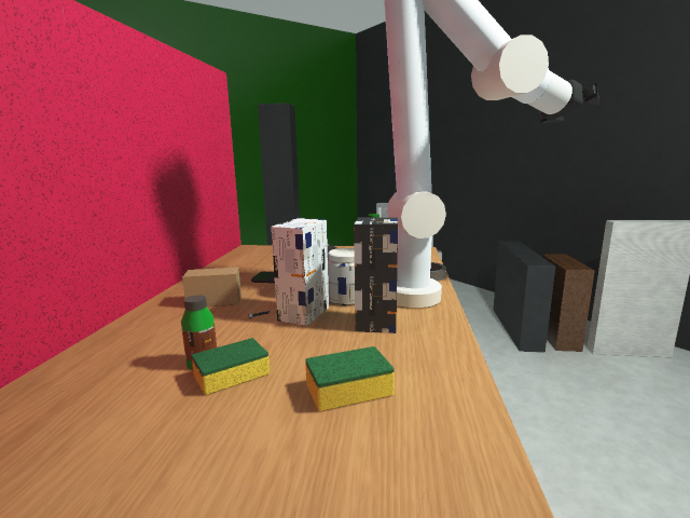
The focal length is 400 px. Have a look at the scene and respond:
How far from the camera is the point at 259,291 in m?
0.896

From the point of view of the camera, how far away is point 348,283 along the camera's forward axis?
78.5 centimetres

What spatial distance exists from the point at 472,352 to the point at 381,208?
2353 mm

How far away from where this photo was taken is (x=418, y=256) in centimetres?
77.7

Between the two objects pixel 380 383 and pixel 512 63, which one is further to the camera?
pixel 512 63

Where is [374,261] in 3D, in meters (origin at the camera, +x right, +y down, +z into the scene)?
(0.049, 0.004, 0.649)

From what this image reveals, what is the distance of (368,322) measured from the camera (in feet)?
2.224

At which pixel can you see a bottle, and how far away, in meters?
(197, 327), 0.555 meters

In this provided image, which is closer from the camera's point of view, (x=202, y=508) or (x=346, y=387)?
(x=202, y=508)

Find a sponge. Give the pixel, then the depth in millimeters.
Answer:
[348, 378], 475 millimeters

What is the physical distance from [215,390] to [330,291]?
340 mm

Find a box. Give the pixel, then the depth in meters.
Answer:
(300, 270), 0.689 meters

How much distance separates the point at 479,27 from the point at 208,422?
0.709 m

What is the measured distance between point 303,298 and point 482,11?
1.852 feet

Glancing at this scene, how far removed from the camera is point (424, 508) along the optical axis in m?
0.343

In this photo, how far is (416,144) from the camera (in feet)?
2.366

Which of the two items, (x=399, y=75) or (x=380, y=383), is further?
(x=399, y=75)

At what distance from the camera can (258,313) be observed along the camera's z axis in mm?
756

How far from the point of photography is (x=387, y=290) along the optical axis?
65.9 cm

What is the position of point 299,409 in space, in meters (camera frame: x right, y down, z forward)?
(-0.055, 0.182, 0.479)
